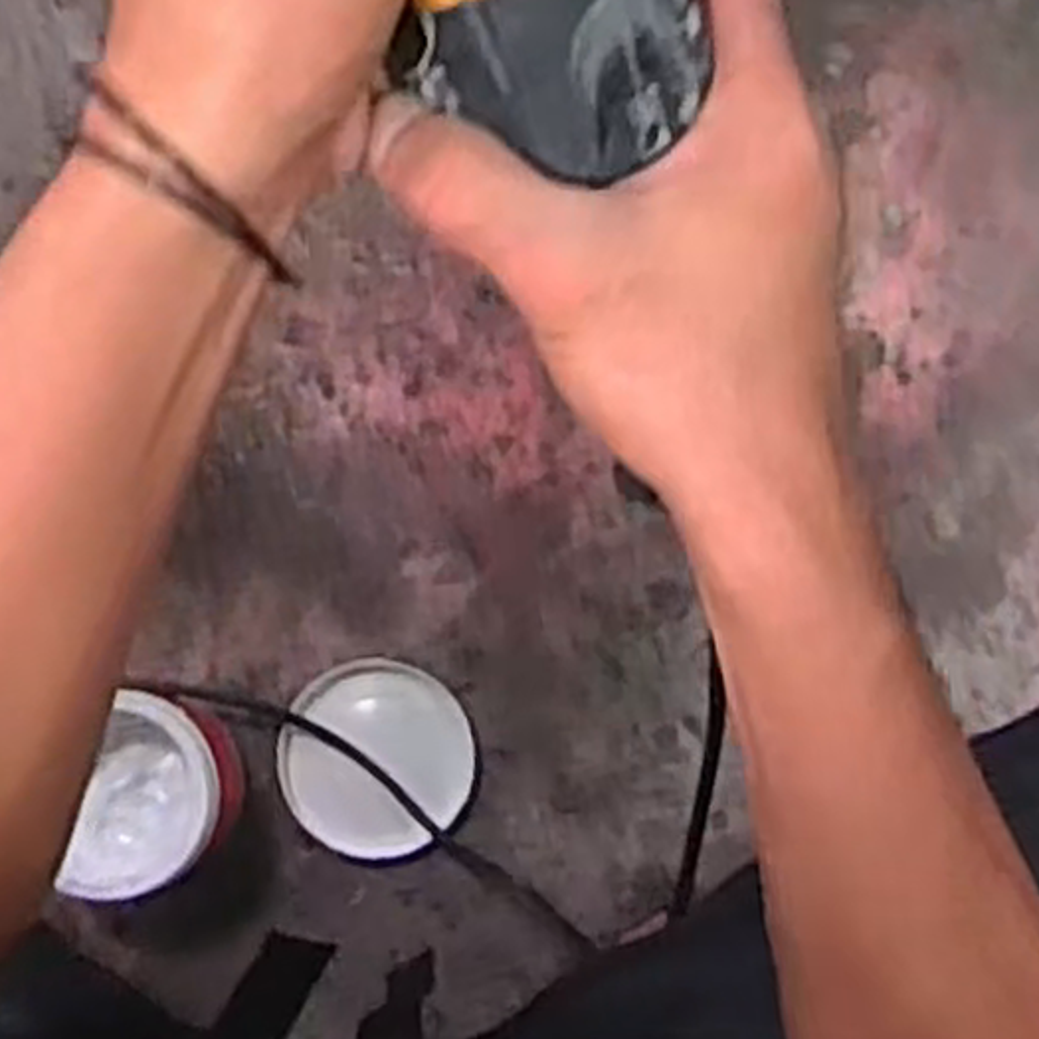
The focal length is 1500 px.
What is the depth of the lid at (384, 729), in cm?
83.9
